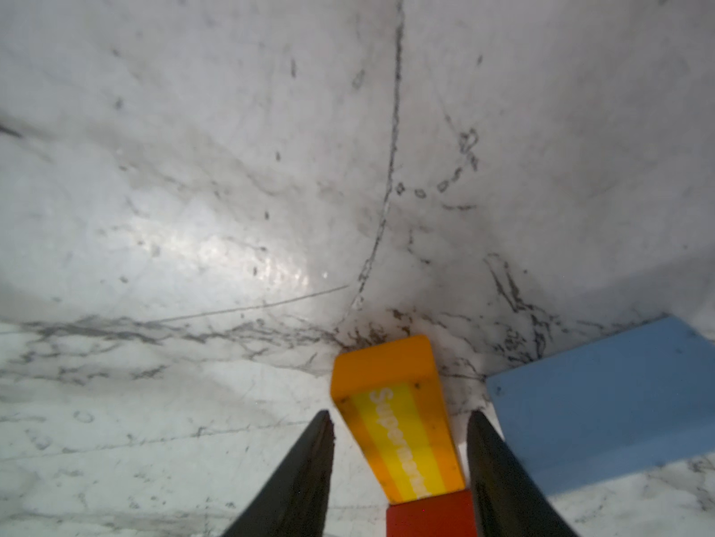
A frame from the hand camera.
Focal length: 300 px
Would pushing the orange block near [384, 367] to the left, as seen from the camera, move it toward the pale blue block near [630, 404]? No
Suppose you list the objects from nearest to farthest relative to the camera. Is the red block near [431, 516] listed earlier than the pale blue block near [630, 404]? No
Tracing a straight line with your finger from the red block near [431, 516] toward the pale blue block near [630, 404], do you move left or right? Right
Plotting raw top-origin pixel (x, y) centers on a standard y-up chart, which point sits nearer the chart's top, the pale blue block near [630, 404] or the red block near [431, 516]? The red block
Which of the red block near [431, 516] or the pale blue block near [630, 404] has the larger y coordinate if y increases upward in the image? The pale blue block
